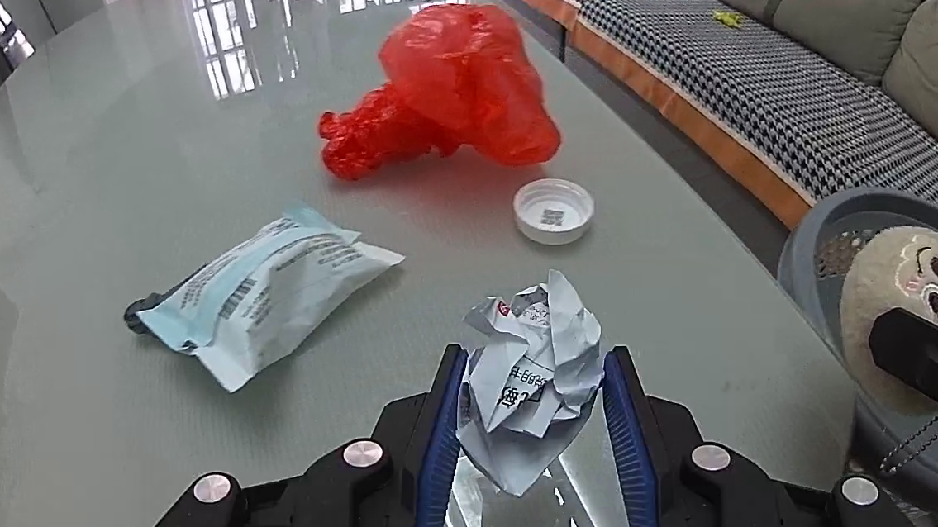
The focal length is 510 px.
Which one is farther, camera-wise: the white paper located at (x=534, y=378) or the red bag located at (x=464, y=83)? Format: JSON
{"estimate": "red bag"}
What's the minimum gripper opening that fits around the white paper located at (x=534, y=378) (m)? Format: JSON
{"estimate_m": 0.029}
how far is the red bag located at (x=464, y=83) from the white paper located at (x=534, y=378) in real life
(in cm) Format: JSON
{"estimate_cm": 16.0}
